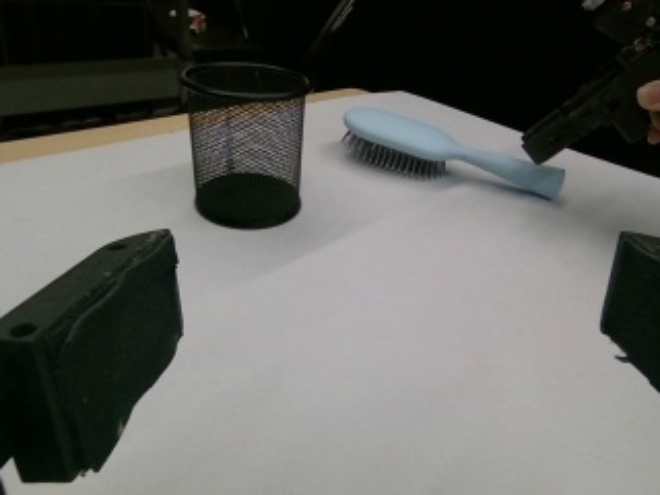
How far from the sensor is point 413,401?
8.71 inches

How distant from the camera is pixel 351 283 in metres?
0.296

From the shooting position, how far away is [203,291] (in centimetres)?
27.6

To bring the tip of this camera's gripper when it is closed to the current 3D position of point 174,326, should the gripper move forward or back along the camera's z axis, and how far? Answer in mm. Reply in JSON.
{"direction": "back", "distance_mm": 21}

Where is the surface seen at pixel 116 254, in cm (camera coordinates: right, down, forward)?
(-3.7, 0.1, 8.0)

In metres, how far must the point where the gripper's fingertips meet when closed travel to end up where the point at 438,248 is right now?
0.239

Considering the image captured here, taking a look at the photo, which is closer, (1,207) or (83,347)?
(83,347)

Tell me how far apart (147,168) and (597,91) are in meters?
0.384

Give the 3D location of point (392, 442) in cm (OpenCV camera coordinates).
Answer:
(2.9, 8.9, 20.1)

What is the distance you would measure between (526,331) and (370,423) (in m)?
0.124

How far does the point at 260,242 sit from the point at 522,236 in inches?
8.52

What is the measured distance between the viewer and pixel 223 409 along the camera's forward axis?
0.689ft

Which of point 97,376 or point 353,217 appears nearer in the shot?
point 97,376

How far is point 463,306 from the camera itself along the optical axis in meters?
0.285

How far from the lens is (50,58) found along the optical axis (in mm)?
1719

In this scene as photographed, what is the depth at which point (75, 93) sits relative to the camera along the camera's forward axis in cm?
155.6

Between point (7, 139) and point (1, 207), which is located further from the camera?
point (7, 139)

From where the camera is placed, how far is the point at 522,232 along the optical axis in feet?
1.228

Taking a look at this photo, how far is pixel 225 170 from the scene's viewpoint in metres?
0.313

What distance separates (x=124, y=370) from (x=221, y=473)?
5.24 inches

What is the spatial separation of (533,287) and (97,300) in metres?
0.300

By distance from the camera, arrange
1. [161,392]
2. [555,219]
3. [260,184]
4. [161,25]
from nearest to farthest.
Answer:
1. [161,392]
2. [260,184]
3. [555,219]
4. [161,25]

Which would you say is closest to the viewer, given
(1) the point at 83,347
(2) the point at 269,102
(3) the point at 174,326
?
(1) the point at 83,347

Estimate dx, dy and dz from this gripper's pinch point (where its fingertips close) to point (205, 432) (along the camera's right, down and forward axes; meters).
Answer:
(-0.072, 0.079, 0.089)

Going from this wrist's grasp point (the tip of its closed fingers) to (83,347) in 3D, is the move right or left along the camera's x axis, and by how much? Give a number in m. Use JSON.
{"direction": "left", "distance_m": 0.052}

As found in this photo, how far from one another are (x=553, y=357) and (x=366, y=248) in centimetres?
14.5

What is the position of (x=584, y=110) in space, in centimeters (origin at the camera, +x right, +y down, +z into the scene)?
(19.9, -10.7, 33.4)
